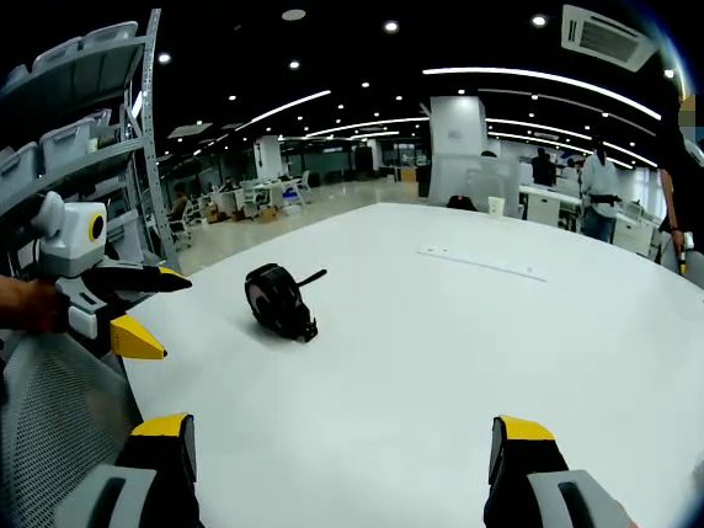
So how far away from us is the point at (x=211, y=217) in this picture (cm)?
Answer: approximately 490.3 cm
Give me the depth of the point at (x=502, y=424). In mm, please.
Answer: approximately 81 mm
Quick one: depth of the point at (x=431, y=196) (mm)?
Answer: approximately 1239 mm
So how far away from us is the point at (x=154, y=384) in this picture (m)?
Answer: approximately 0.231 m
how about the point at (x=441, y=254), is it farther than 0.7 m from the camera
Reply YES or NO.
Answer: NO
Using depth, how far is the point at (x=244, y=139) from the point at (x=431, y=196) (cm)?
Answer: approximately 580.8 cm
